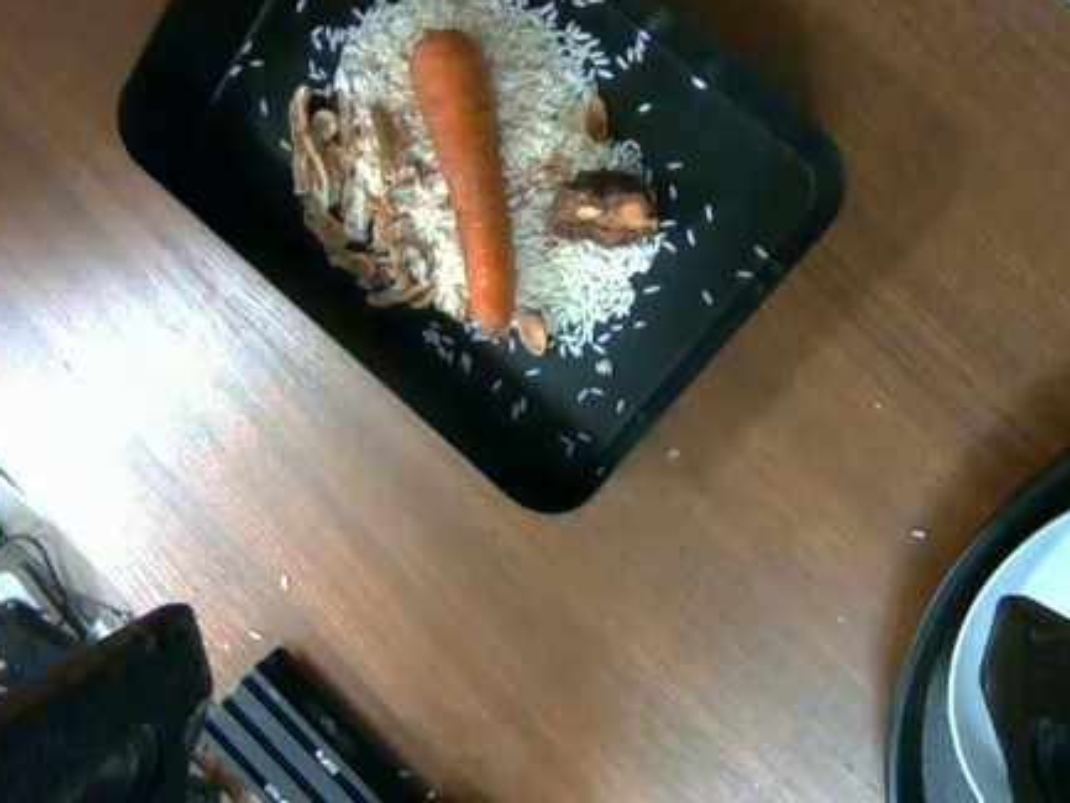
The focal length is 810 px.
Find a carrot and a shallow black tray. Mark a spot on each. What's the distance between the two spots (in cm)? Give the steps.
Carrot: pixel (455, 95), depth ≈ 32.0 cm
Shallow black tray: pixel (762, 164), depth ≈ 32.3 cm
Gap in the image plane ≈ 12.6 cm
Depth gap = 32.3 - 32.0 = 0.3 cm
Total distance = √(gap in the image plane² + depth gap²) = √(12.6² + 0.3²) = 12.6 cm
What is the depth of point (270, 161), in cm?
37.6
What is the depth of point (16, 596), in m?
1.659
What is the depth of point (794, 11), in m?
0.313
